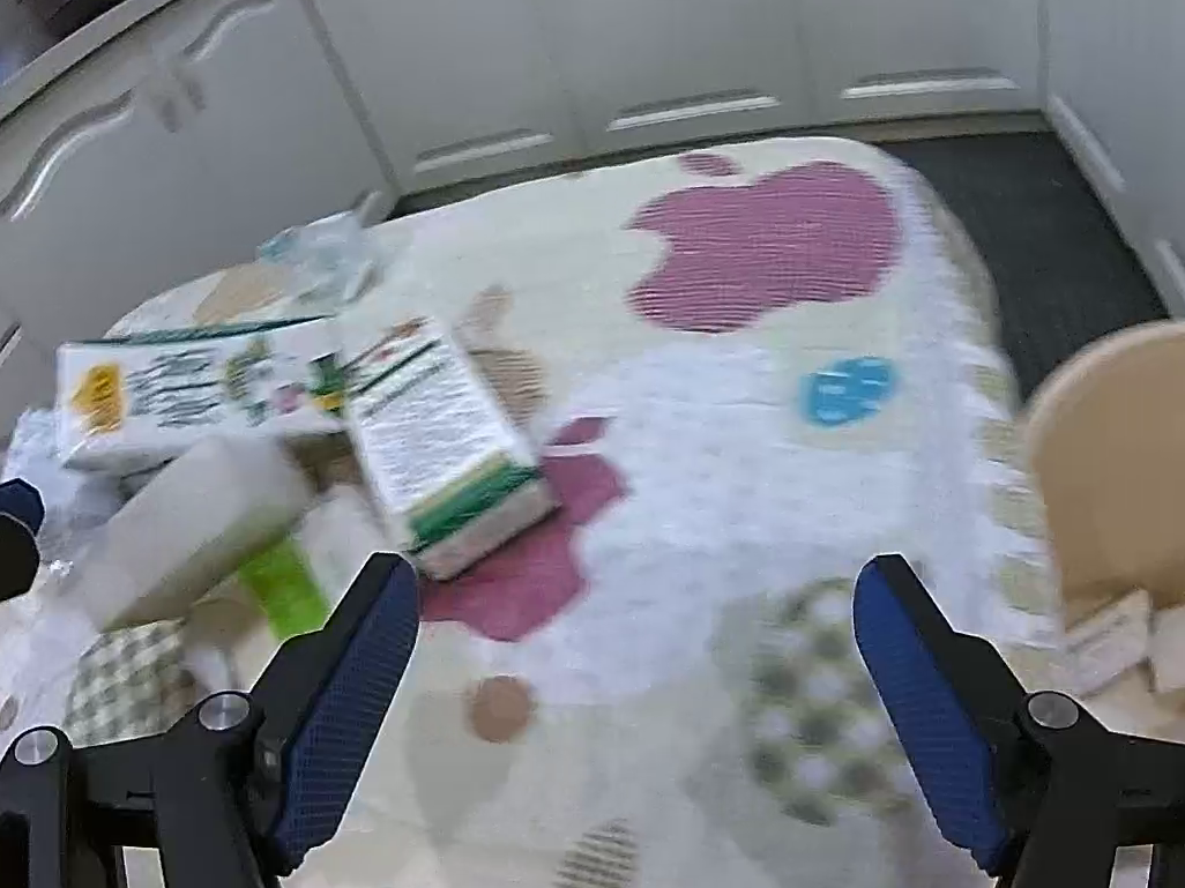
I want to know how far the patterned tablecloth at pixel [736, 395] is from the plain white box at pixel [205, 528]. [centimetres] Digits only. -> 18.7
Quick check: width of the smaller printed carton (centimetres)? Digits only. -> 5.2
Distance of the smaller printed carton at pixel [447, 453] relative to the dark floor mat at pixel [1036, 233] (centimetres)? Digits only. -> 108.5
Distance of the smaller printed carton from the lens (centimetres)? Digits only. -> 22.7
